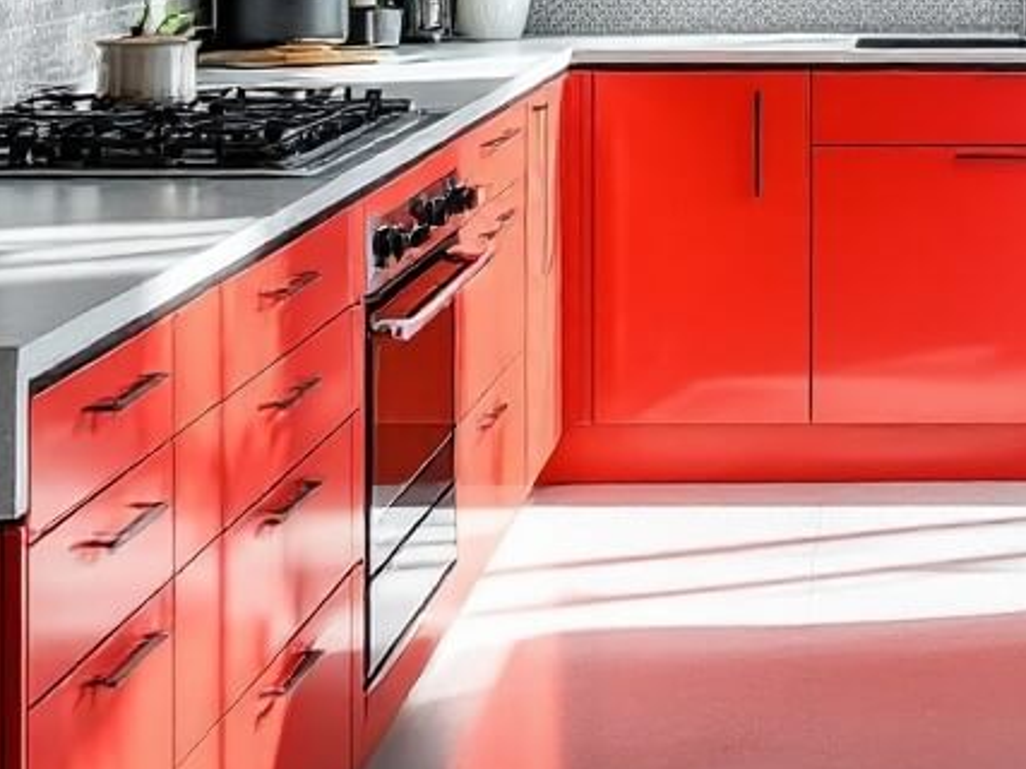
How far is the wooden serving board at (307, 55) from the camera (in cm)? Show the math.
Edges: (203, 56), (389, 58)
True size ≈ 34.1 cm
Apparent size = sqrt((389 - 203)^2 + (58 - 56)^2) = 186 px
Focal length ≈ 2770 px
Distance = focal length * true size / apparent size = 2770 * 34.1 / 186 = 507.8 cm
